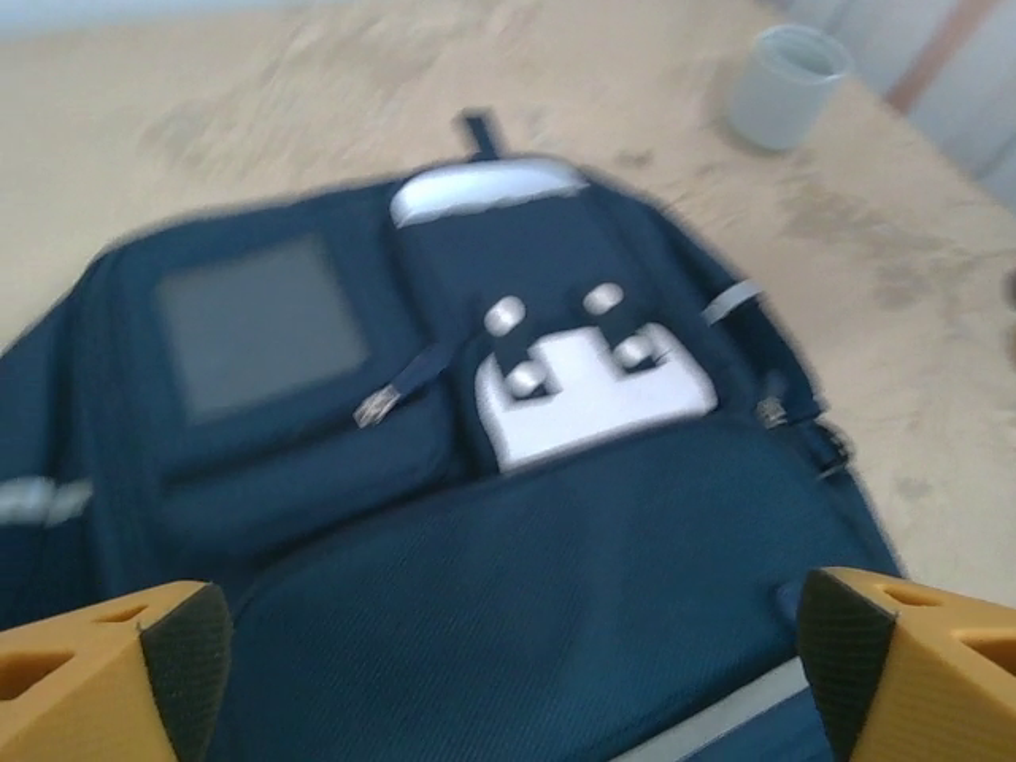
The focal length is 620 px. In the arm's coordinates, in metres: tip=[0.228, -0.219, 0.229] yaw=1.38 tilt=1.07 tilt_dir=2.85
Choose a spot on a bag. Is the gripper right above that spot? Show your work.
Bag: at (499, 464)
Where the gripper would land: (430, 707)
Gap right in the image ≈ 0.022 m
Gap up in the image ≈ 0.091 m
Image right, in the arm's axes = (cos(yaw), sin(yaw)) = (cos(1.38), sin(1.38)) = (0.190, 0.982)
Image up, in the arm's axes = (-sin(yaw), cos(yaw)) = (-0.982, 0.190)
Move = gap right × image right + gap up × image up = 0.022 × (0.190, 0.982) + 0.091 × (-0.982, 0.190) = (-0.085, 0.039) m
Goal = tip + move = (0.228, -0.219) + (-0.085, 0.039) = (0.143, -0.180) m
Length of the move = √((-0.085)² + 0.039²) = 0.094 m
Lined up (within 0.02 m)? 0.094 ≥ 0.02, so no
